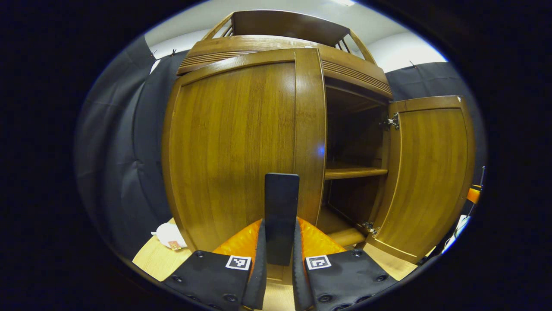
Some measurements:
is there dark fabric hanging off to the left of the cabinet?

Yes, dark fabric hangs on the left side.

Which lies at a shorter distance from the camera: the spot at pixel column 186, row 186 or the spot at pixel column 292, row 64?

spot at pixel column 292, row 64

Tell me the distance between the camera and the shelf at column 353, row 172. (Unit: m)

0.283

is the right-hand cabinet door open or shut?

The right-hand door is swung open.

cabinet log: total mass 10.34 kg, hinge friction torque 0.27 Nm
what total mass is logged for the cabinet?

10.34 kg

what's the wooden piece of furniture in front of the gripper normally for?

Storing things

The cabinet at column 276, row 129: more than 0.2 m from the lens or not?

nope

